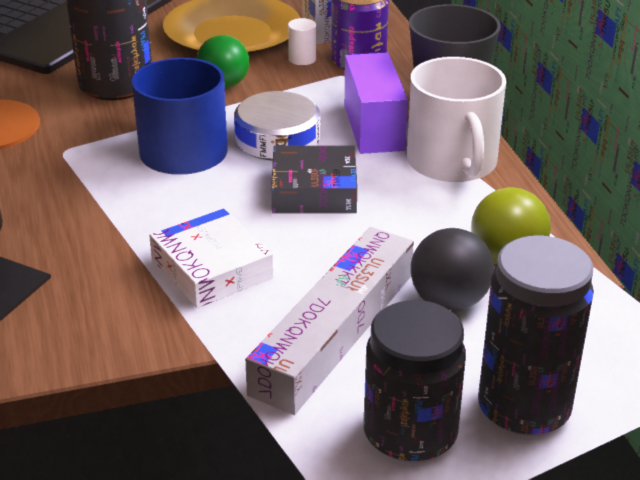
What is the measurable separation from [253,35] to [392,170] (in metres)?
0.324

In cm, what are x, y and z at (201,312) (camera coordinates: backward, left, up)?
(-91.7, 9.6, -5.8)

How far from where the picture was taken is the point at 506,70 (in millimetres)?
1861

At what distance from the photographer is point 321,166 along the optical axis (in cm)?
104.6

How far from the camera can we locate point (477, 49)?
1.110m

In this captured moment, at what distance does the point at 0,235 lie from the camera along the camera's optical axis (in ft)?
3.294

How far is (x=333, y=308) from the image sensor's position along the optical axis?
33.92 inches

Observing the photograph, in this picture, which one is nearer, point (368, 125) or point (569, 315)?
point (569, 315)

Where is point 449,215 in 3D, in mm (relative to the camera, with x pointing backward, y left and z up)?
(-1031, -117, 22)

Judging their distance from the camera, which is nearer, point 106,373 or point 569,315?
point 569,315

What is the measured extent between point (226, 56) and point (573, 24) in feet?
2.073

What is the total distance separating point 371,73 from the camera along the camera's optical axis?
1.131 m

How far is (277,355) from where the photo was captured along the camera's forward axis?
2.684 ft

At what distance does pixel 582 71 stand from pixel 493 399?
915 mm

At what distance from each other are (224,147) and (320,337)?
32.8 centimetres

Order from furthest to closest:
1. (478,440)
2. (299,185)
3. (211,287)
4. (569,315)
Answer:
(299,185) → (211,287) → (478,440) → (569,315)

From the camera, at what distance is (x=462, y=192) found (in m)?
1.061
